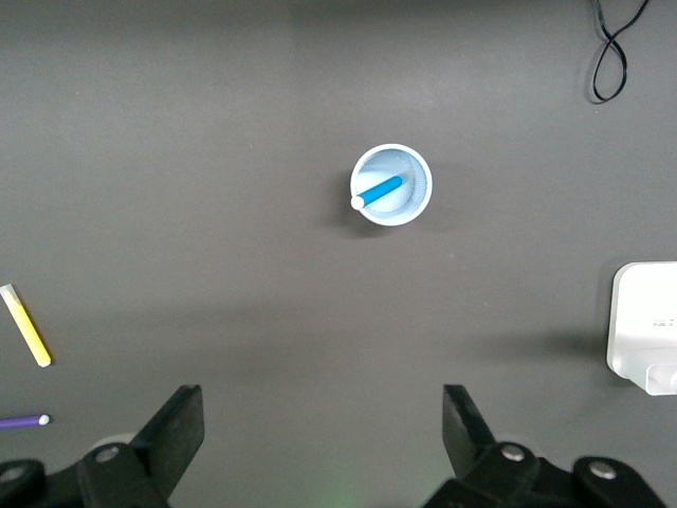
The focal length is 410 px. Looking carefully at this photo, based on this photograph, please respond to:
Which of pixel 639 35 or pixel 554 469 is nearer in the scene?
pixel 554 469

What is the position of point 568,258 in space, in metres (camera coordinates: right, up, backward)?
(0.315, -0.004, -0.563)

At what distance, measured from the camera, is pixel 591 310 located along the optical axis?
0.578 metres

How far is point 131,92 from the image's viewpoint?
535 mm

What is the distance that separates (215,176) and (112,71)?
18.6 centimetres

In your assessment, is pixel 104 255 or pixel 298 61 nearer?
pixel 298 61

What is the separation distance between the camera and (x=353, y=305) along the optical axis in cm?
58.7

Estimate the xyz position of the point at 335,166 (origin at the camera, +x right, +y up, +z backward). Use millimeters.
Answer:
(-7, 119, -547)

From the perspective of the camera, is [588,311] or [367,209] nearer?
[367,209]

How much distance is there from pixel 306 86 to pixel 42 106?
355 millimetres

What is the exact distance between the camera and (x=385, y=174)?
53.6cm

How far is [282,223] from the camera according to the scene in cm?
56.6

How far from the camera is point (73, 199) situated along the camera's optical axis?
0.567m

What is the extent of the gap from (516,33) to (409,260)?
317mm

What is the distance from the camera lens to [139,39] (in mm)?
521

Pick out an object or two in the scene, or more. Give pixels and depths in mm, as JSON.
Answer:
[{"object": "marker", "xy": [378, 191], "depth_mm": 512}]

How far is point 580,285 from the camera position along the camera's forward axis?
1.872 ft
